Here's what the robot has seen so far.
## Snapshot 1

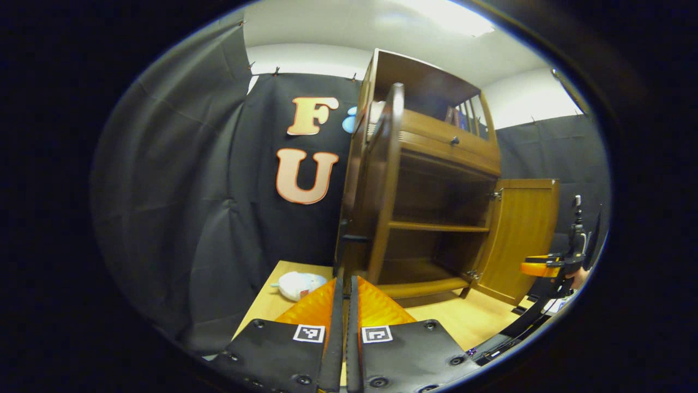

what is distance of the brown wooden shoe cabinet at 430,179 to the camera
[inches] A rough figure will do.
33 in.
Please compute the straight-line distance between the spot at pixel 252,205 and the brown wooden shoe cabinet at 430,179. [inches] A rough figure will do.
40 in.
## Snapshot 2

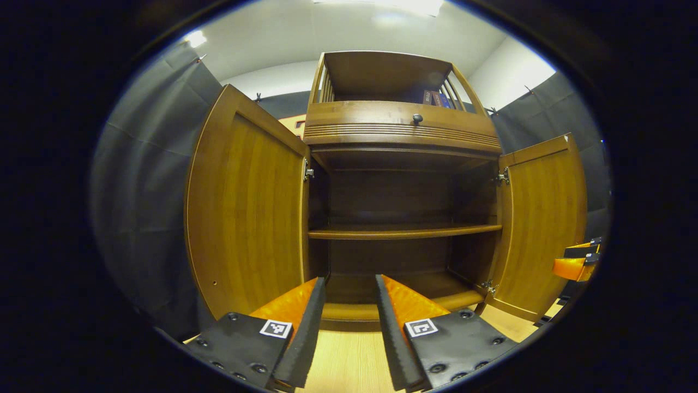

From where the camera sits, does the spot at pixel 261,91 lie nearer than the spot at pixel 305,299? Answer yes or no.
No.
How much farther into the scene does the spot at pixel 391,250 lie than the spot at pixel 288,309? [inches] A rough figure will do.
26 in.
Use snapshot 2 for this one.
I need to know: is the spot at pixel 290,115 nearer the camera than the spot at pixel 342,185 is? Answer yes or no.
No.
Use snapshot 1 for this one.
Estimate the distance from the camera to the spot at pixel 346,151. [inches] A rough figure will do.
37 in.
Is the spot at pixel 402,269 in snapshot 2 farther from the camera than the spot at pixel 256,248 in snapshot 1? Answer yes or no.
No.
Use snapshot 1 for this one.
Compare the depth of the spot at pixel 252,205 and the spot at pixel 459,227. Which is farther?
The spot at pixel 252,205.
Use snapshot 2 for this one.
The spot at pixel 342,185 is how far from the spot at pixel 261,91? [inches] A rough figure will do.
51 in.
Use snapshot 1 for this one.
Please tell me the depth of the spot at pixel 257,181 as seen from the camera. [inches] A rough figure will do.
36 in.
